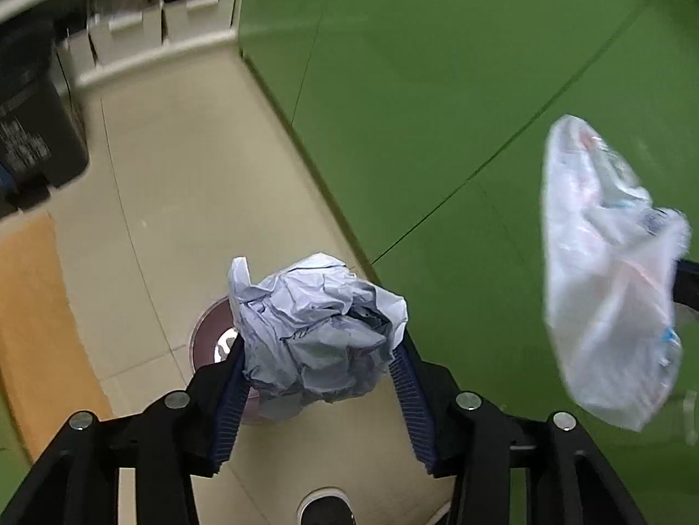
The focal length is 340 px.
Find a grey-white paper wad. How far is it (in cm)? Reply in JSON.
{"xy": [321, 333], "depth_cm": 9.9}
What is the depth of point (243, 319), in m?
0.104
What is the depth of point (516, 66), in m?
0.261
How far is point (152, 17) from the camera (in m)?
0.665
